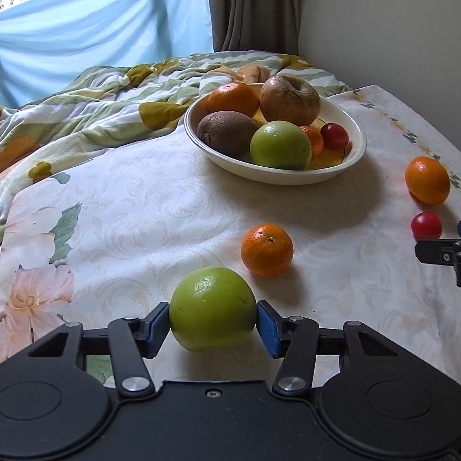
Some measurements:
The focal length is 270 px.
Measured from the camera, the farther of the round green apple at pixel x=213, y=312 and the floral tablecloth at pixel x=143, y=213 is the floral tablecloth.
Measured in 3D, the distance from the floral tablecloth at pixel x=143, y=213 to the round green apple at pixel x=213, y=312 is 5.4 in.
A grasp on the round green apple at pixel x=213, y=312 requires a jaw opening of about 1.8 in.
